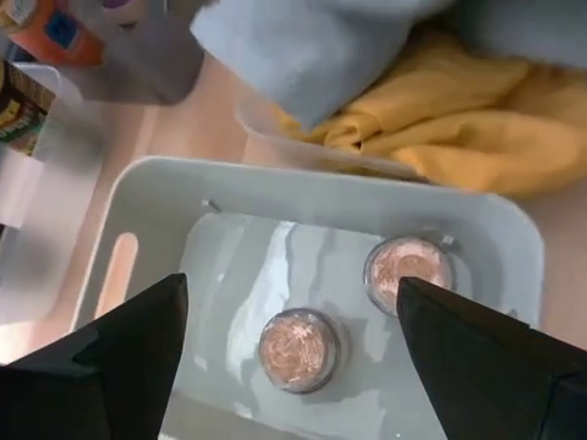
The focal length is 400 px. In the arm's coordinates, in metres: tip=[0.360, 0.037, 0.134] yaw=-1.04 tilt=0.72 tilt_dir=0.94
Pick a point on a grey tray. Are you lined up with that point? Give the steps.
Grey tray: pixel (159, 208)
Spot straight below the gripper: (341, 320)
Gap right in the image: about -0.097 m
Gap up in the image: about 0.065 m
Image right, in the arm's axes = (cos(yaw), sin(yaw)) = (cos(-1.04), sin(-1.04)) = (0.506, -0.862)
Image up, in the arm's axes = (-sin(yaw), cos(yaw)) = (0.862, 0.506)
Move = gap right * image right + gap up * image up = -0.097 * (0.506, -0.862) + 0.065 * (0.862, 0.506) = (0.007, 0.117) m
Goal = tip + move = (0.360, 0.037) + (0.007, 0.117) = (0.367, 0.154) m
Distance to move = sqrt(0.007^2 + 0.117^2) = 0.117 m
Lined up (within 0.02 m)? 0.117 >= 0.02, so no
